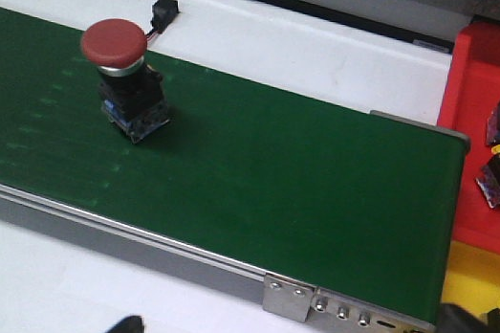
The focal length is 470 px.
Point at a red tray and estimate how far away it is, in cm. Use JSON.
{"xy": [490, 52], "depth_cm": 47.9}
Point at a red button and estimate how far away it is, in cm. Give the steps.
Location: (114, 42)
Edge pixels: (81, 44), (146, 44)
Apparent size = 146 - 81 = 65 px
Real size: about 3.7 cm
Depth = focal length * real size / apparent size = 470 * 3.7 / 65 = 26.8 cm
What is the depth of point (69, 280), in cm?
35.9
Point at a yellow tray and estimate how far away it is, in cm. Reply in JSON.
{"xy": [486, 280], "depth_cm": 37.4}
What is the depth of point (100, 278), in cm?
36.1
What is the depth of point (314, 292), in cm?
29.4
